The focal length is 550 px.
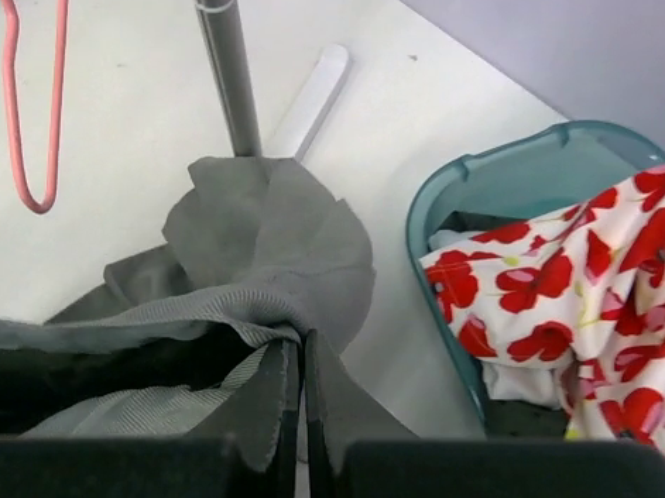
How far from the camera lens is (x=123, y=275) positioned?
18.92 inches

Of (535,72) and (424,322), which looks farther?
(535,72)

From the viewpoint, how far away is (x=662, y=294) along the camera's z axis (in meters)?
0.355

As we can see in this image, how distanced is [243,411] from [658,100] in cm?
55.0

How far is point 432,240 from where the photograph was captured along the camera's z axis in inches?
18.04

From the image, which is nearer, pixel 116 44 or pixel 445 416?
pixel 445 416

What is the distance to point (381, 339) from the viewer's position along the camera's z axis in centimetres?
50.0

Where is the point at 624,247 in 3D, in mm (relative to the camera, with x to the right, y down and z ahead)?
(191, -1, 368)

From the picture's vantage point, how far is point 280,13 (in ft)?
2.017

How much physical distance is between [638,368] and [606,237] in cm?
8.8

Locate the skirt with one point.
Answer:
[263,237]

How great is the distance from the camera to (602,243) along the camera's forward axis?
0.375 m

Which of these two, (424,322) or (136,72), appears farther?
(136,72)

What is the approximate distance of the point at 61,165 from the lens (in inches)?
21.03

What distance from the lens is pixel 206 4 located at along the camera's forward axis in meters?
0.291

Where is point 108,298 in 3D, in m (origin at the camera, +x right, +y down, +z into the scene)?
(-0.196, 0.043, 0.473)

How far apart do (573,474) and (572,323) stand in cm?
35.4

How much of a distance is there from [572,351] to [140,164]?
417 millimetres
